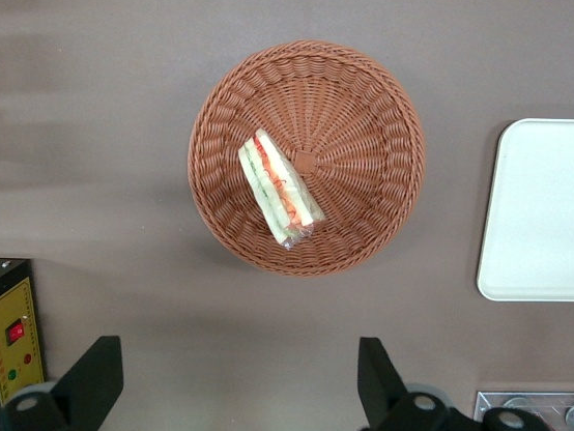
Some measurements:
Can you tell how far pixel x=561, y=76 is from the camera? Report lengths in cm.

About 53.5 cm.

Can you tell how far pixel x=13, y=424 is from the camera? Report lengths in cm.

About 9.5 cm.

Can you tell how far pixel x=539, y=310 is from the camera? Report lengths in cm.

About 62.6 cm.

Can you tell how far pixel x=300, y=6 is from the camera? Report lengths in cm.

About 50.1 cm.

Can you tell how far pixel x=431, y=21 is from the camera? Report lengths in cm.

About 51.2 cm.

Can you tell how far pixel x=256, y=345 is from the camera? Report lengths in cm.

About 62.6 cm.

